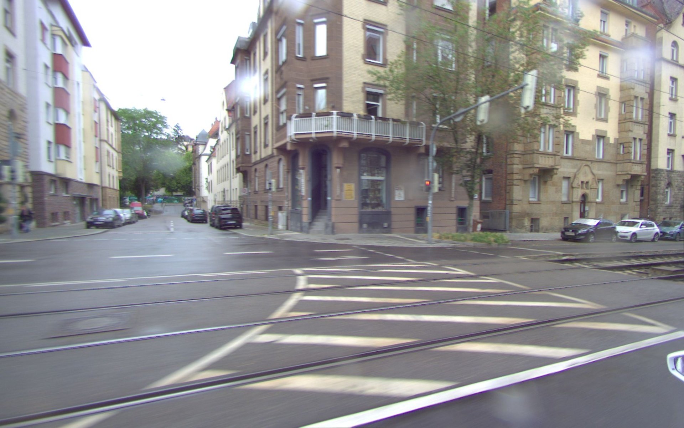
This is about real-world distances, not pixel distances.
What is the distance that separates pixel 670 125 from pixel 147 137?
83.2 metres

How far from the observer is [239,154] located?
31.5m

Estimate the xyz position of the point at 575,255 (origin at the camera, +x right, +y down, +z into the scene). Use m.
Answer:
(8.37, 1.35, 12.74)

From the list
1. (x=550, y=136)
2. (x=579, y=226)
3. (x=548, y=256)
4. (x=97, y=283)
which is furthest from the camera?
(x=550, y=136)

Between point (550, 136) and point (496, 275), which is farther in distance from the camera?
point (550, 136)

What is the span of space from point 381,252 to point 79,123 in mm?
41138

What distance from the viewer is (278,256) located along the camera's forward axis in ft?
34.0

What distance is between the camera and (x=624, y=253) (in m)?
14.0

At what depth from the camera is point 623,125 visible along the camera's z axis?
29.4 metres

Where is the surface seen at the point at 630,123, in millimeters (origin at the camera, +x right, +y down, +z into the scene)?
(24179, -7554, 29649)

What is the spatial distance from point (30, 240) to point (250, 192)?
62.7 feet

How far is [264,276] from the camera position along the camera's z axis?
24.1ft

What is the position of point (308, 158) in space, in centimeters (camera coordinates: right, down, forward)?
(-194, -297, 1881)

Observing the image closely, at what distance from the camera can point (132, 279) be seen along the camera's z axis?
6787 mm

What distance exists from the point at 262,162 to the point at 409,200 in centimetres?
1264

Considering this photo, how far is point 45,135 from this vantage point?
89.5 feet

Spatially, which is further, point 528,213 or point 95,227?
point 528,213

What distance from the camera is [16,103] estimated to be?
21.9 metres

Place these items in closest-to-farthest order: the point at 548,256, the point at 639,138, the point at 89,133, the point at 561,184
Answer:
the point at 548,256
the point at 561,184
the point at 639,138
the point at 89,133

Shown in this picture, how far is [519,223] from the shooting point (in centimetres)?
2520

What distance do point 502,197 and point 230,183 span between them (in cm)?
3097

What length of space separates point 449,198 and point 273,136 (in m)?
11.5
